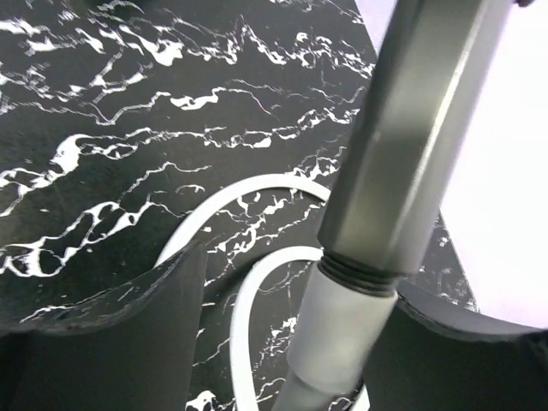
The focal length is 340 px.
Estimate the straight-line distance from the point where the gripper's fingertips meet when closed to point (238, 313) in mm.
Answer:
143

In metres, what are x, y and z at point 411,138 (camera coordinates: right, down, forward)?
(0.028, -0.015, 0.069)

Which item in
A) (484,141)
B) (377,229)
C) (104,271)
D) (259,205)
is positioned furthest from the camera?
(484,141)

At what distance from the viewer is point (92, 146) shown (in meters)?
0.256

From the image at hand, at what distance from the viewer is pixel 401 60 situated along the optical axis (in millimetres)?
69

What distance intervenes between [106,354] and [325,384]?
53mm

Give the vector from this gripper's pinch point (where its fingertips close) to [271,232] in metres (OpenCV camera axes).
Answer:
(-0.004, 0.005, 0.197)

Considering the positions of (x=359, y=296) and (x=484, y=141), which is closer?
(x=359, y=296)

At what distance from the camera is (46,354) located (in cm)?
5.0

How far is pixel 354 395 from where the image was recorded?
0.366 m

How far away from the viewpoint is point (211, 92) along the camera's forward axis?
1.115 ft

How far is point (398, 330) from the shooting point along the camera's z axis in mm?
74

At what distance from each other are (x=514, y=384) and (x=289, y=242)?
318 mm

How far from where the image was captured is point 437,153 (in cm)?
7.0

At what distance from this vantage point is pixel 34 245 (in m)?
0.218

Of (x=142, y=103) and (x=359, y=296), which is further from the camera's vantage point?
(x=142, y=103)

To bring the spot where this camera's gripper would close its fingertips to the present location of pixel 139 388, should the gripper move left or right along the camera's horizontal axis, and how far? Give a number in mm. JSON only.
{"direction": "left", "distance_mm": 31}

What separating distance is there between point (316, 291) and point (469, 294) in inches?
24.75

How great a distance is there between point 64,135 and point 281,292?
23.0 centimetres

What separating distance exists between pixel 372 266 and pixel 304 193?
0.316m

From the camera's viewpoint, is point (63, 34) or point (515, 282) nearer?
point (63, 34)

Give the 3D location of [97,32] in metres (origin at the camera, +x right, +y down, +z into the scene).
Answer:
(-0.151, -0.149, 0.278)

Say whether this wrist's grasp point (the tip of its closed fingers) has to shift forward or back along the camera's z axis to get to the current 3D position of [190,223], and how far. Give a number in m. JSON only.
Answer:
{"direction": "forward", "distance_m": 0.137}

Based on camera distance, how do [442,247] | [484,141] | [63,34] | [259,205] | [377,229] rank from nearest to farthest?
[377,229] → [63,34] → [259,205] → [484,141] → [442,247]

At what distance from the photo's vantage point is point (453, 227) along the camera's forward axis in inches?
23.56

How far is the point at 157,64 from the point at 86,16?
2.50 inches

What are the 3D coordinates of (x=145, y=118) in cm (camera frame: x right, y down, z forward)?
(-11.4, -7.8, 28.8)
